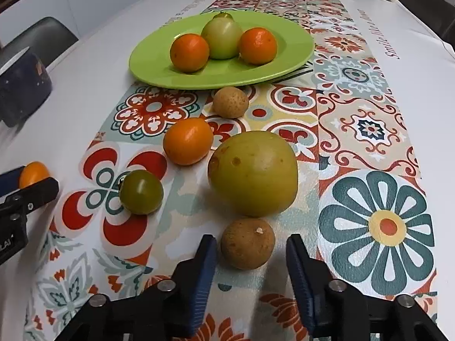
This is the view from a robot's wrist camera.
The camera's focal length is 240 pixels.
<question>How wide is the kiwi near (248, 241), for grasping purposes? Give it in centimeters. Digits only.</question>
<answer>2.7</answer>
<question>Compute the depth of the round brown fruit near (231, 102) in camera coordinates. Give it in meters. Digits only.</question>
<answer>0.174</answer>
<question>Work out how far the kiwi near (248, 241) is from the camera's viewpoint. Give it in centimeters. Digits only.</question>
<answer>11.1</answer>
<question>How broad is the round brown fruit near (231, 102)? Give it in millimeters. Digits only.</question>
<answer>28</answer>
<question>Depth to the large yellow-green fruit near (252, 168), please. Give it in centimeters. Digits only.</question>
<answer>10.9</answer>
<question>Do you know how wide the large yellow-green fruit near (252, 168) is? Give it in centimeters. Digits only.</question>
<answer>4.5</answer>
